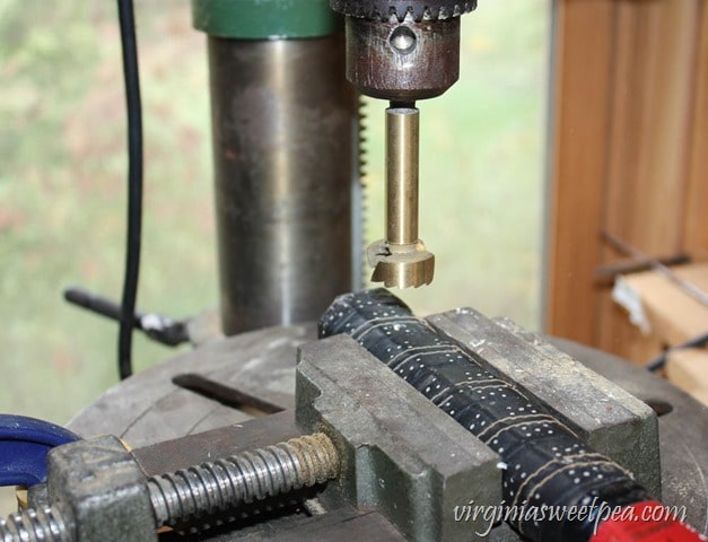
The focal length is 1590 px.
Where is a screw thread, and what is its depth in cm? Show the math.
Position in the image: (244, 478)
Opposite edges: (153, 505), (335, 451)
Size in pixels = sqrt((335 - 153)**2 + (505 - 451)**2) = 190 px
True size ~ 6.3 cm
Depth = focal length * true size / size in pixels = 1590 * 6.3 / 190 = 52.7 cm
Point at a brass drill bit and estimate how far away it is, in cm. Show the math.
Position in the image: (401, 209)
Opposite edges: (401, 286), (403, 107)
Size in pixels = sqrt((403 - 401)**2 + (286 - 107)**2) = 179 px
True size ~ 6.1 cm
Depth = focal length * true size / size in pixels = 1590 * 6.1 / 179 = 54.2 cm
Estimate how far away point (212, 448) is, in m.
0.560
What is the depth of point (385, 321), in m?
0.601
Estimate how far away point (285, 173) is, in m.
0.725
